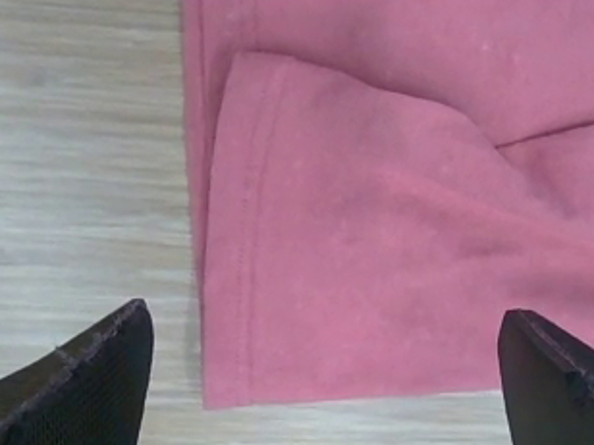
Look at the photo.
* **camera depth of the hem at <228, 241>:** 29.7 cm
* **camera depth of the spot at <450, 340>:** 31.2 cm
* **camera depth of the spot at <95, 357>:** 11.4 cm
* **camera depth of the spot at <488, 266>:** 30.6 cm
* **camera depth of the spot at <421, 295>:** 30.8 cm
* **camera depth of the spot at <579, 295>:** 31.0 cm
